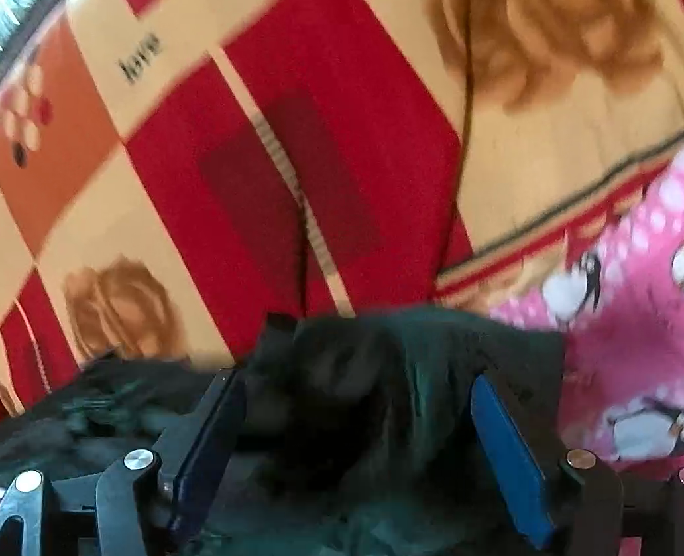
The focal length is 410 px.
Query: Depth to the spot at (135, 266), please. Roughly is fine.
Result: 0.38 m
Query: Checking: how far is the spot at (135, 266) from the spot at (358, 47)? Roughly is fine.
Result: 0.29 m
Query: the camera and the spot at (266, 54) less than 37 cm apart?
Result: yes
